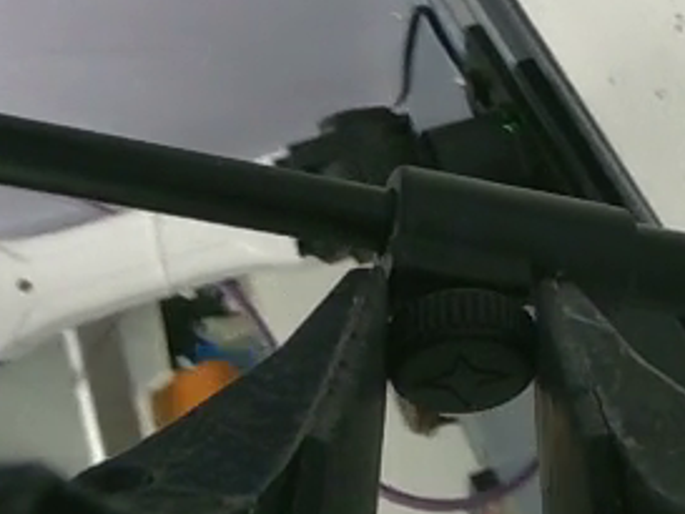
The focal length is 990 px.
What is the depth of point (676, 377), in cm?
50.5
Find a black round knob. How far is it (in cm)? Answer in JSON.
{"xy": [465, 344], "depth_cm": 13.2}
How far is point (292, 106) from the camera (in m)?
0.915
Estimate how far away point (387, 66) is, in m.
0.925
